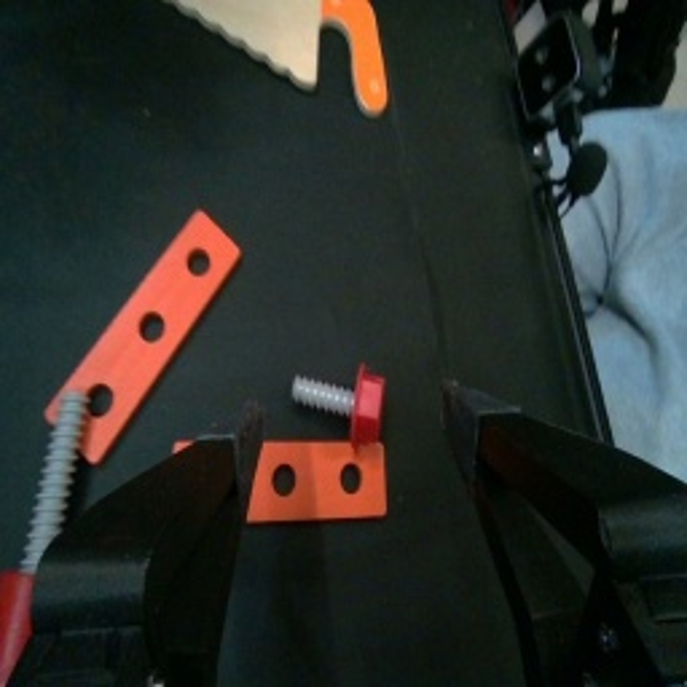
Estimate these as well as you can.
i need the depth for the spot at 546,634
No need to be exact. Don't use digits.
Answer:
ten centimetres
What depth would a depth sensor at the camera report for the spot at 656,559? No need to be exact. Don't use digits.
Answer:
seven centimetres
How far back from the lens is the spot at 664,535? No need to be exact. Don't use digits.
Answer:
seven centimetres
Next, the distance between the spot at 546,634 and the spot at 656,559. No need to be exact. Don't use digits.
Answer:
four centimetres
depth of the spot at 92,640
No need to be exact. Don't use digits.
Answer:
seven centimetres
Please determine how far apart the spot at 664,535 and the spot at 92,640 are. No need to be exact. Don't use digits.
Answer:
ten centimetres
